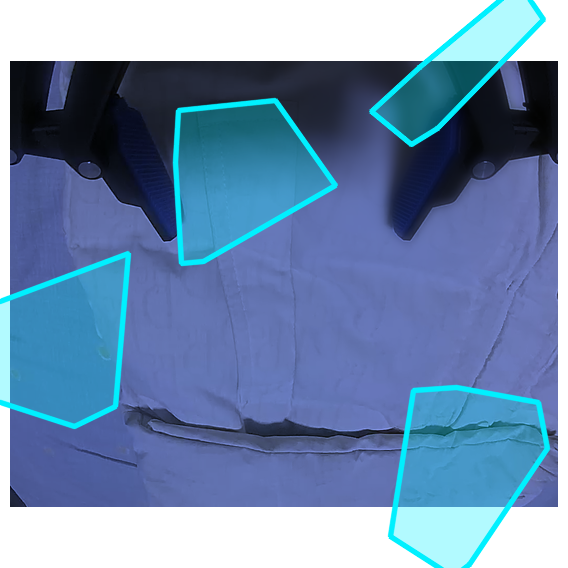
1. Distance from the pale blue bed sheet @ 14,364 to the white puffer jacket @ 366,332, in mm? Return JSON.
{"result_mm": 290}
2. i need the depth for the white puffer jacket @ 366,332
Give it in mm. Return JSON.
{"result_mm": 167}
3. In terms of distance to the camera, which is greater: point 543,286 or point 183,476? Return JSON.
{"result": "point 183,476"}
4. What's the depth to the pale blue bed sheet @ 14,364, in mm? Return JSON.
{"result_mm": 202}
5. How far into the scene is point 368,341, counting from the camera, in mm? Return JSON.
{"result_mm": 170}
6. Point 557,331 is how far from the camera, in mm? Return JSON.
{"result_mm": 182}
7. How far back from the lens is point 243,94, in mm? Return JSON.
{"result_mm": 103}
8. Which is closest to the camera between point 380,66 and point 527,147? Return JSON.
{"result": "point 527,147"}
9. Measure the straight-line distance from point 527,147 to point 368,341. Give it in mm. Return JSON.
{"result_mm": 129}
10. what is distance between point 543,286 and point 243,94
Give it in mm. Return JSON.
{"result_mm": 209}
